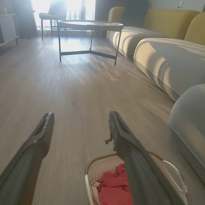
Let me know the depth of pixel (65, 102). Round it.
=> It's about 103 cm away.
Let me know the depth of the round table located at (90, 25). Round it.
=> It's about 155 cm away.
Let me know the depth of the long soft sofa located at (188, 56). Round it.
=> It's about 106 cm away.
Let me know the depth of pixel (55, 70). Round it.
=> It's about 151 cm away.
